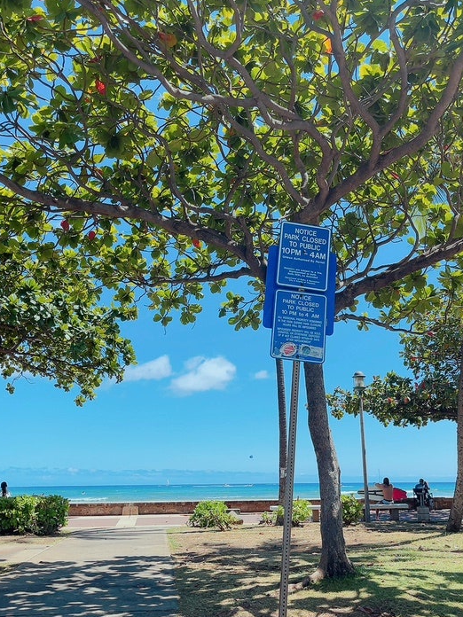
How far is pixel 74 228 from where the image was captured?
8.30 metres

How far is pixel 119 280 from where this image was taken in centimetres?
995

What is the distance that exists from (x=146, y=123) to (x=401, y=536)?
33.3 ft

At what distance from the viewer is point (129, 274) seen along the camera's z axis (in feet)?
32.1

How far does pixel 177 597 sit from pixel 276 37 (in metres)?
6.13

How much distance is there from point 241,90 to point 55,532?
12.9 metres

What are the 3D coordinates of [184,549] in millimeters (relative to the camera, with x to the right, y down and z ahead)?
(-907, 4612, 11354)

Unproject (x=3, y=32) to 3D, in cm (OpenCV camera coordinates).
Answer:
(-220, -266, 580)

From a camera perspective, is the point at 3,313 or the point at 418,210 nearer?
the point at 418,210

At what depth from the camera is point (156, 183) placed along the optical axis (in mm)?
8064

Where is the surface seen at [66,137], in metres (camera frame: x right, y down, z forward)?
(-1.67, -1.72, 6.05)

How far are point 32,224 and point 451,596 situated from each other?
6.90 meters

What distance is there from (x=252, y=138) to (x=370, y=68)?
1531 millimetres

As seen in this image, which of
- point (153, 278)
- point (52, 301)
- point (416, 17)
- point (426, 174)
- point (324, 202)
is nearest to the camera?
point (416, 17)

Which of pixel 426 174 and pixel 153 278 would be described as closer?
pixel 426 174

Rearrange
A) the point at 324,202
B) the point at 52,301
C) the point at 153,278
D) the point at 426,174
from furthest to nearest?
1. the point at 52,301
2. the point at 153,278
3. the point at 426,174
4. the point at 324,202

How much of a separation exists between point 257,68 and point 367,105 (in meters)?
1.48

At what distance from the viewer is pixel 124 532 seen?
15491mm

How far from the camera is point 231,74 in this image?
6901 millimetres

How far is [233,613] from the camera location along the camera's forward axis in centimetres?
578

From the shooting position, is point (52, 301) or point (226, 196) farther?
point (52, 301)

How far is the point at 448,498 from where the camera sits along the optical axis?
2393 centimetres

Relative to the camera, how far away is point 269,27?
227 inches
